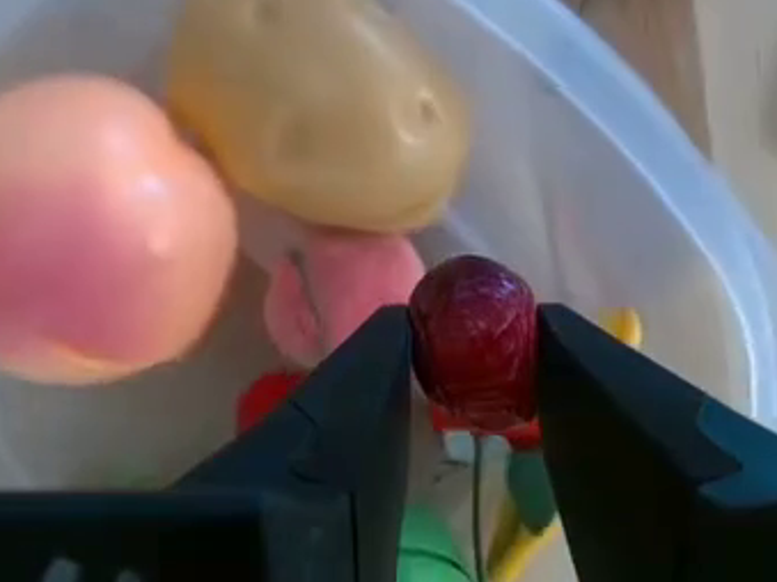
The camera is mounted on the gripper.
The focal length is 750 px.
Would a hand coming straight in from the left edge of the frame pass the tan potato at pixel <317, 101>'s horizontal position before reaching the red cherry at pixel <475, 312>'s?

yes

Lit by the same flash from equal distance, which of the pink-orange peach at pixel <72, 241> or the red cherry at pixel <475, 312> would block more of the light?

the pink-orange peach

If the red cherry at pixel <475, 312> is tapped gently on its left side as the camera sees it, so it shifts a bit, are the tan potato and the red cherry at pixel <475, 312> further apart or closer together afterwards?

further apart

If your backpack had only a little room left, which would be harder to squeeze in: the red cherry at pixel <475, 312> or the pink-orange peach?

the pink-orange peach

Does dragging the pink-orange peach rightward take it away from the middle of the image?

no

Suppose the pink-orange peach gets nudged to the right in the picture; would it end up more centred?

yes

